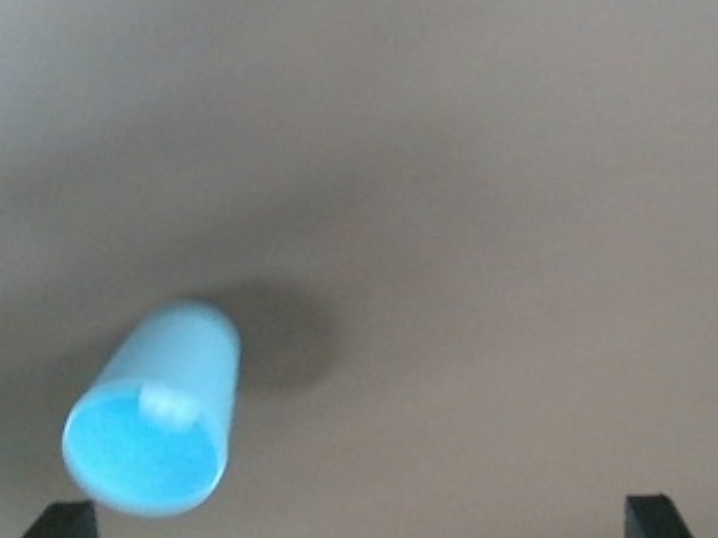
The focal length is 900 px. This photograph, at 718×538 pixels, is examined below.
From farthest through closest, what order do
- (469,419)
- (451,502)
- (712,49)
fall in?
(451,502), (469,419), (712,49)

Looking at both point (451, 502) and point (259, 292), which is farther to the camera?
point (451, 502)

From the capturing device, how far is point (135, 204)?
463 mm

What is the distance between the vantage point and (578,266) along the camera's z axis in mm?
457

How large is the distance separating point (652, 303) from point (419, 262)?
0.410 feet

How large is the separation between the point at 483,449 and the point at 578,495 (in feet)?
0.22

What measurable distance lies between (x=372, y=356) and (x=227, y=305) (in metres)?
0.08

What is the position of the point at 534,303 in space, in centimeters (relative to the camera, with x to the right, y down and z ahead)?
(9.3, 1.8, 47.2)

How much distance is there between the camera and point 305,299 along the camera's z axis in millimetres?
484

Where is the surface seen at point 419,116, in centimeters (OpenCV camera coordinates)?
(2.9, -7.3, 42.2)

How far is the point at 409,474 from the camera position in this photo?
1.790 feet

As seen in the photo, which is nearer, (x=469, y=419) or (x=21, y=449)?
(x=469, y=419)

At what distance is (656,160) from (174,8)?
0.24 meters

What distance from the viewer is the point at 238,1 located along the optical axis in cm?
40.0

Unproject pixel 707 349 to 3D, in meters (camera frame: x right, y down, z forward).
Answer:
(0.189, 0.044, 0.478)

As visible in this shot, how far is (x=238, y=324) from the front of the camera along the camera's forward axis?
49.8 centimetres

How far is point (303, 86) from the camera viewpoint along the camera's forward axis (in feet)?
1.38

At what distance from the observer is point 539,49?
0.40m

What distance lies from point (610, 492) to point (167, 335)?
277mm

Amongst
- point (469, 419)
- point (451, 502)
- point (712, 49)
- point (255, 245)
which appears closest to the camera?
point (712, 49)

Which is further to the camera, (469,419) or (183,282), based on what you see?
(469,419)

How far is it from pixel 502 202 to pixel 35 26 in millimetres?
236

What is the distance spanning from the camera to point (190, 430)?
460 mm
